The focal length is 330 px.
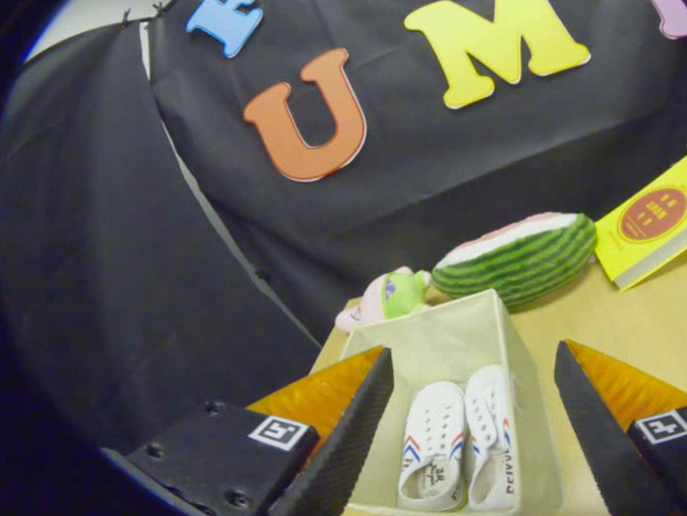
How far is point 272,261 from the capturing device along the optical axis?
103.4cm

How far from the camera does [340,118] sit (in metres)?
0.71

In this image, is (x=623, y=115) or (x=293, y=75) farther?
(x=293, y=75)

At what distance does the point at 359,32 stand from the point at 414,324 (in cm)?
71.7

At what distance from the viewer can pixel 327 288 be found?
3.287 ft

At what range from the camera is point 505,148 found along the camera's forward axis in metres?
0.59

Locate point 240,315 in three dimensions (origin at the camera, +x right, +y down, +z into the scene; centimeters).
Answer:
(-34.2, 20.9, 99.2)

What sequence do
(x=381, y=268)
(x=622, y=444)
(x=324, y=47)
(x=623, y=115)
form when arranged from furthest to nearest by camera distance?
(x=381, y=268) → (x=324, y=47) → (x=623, y=115) → (x=622, y=444)

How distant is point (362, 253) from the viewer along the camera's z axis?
86.5 cm

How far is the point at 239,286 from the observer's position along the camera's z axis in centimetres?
101.7

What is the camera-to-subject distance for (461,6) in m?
0.47

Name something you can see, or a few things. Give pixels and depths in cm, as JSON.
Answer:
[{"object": "watermelon plush", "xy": [519, 255], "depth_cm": 39.7}, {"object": "pale fabric storage box", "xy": [444, 334], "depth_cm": 33.6}, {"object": "yellow book", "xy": [667, 221], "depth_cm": 28.8}]

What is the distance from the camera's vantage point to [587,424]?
0.08m

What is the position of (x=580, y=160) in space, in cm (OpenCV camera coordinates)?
(49.0, -23.7, 52.5)

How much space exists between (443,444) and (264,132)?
0.87 meters

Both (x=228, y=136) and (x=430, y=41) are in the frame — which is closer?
(x=430, y=41)

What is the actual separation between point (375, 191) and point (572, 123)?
48.8 centimetres

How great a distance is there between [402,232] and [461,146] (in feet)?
0.91
